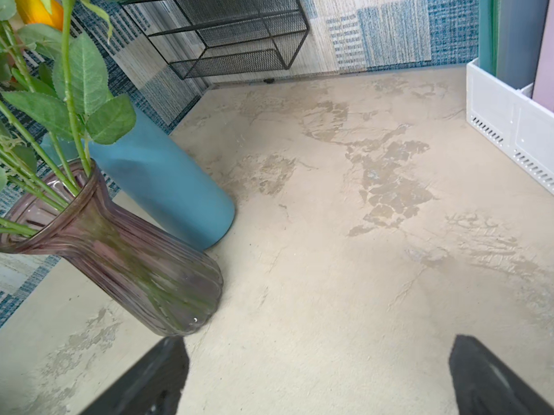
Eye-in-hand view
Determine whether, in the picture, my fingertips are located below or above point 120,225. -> Below.
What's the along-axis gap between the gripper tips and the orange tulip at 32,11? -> 23.7 centimetres.
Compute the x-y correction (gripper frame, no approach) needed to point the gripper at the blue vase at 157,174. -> 20.4 centimetres left; 7.1 centimetres down.
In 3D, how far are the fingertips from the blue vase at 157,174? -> 35.3 centimetres.
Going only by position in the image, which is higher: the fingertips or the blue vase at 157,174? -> The blue vase at 157,174.
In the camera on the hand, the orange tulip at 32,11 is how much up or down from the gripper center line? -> 9.7 centimetres up.
